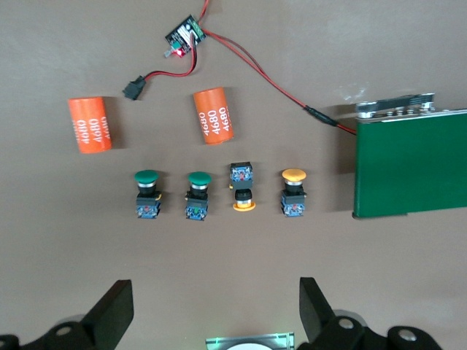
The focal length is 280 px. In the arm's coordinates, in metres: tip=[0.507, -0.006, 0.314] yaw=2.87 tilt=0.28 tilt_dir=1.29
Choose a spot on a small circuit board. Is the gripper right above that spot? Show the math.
Small circuit board: at (179, 40)
Spot straight below the gripper: (229, 144)
Error right in the picture ≈ -0.068 m
Error up in the picture ≈ 0.159 m
Picture right, in the arm's axes = (cos(yaw), sin(yaw)) = (cos(2.87), sin(2.87)) = (-0.963, 0.268)
Picture up, in the arm's axes = (-sin(yaw), cos(yaw)) = (-0.268, -0.963)
Move = error right · picture right + error up · picture up = -0.068 · (-0.963, 0.268) + 0.159 · (-0.268, -0.963) = (0.023, -0.171) m
Goal = tip + move = (0.507, -0.006) + (0.023, -0.171) = (0.530, -0.177) m
Length of the move = √(0.023² + (-0.171)²) = 0.173 m
Lined up (within 0.02 m)? 0.173 ≥ 0.02, so no
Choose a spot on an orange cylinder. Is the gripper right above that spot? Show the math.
Orange cylinder: at (209, 101)
Spot straight below the gripper: (229, 144)
Error right in the picture ≈ -0.025 m
Error up in the picture ≈ 0.074 m
Picture right, in the arm's axes = (cos(yaw), sin(yaw)) = (cos(2.87), sin(2.87)) = (-0.963, 0.268)
Picture up, in the arm's axes = (-sin(yaw), cos(yaw)) = (-0.268, -0.963)
Move = error right · picture right + error up · picture up = -0.025 · (-0.963, 0.268) + 0.074 · (-0.268, -0.963) = (0.004, -0.078) m
Goal = tip + move = (0.507, -0.006) + (0.004, -0.078) = (0.511, -0.084) m
Length of the move = √(0.004² + (-0.078)²) = 0.078 m
Lined up (within 0.02 m)? 0.078 ≥ 0.02, so no
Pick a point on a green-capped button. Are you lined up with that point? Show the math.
Green-capped button: at (200, 179)
Spot straight below the gripper: (229, 144)
Error right in the picture ≈ -0.048 m
Error up in the picture ≈ -0.050 m
Picture right, in the arm's axes = (cos(yaw), sin(yaw)) = (cos(2.87), sin(2.87)) = (-0.963, 0.268)
Picture up, in the arm's axes = (-sin(yaw), cos(yaw)) = (-0.268, -0.963)
Move = error right · picture right + error up · picture up = -0.048 · (-0.963, 0.268) + (-0.050) · (-0.268, -0.963) = (0.060, 0.035) m
Goal = tip + move = (0.507, -0.006) + (0.060, 0.035) = (0.567, 0.029) m
Length of the move = √(0.060² + 0.035²) = 0.069 m
Lined up (within 0.02 m)? 0.069 ≥ 0.02, so no
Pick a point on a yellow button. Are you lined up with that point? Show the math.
Yellow button: at (294, 175)
Spot straight below the gripper: (229, 144)
Error right in the picture ≈ 0.105 m
Error up in the picture ≈ -0.046 m
Picture right, in the arm's axes = (cos(yaw), sin(yaw)) = (cos(2.87), sin(2.87)) = (-0.963, 0.268)
Picture up, in the arm's axes = (-sin(yaw), cos(yaw)) = (-0.268, -0.963)
Move = error right · picture right + error up · picture up = 0.105 · (-0.963, 0.268) + (-0.046) · (-0.268, -0.963) = (-0.089, 0.072) m
Goal = tip + move = (0.507, -0.006) + (-0.089, 0.072) = (0.418, 0.066) m
Length of the move = √((-0.089)² + 0.072²) = 0.114 m
Lined up (within 0.02 m)? 0.114 ≥ 0.02, so no
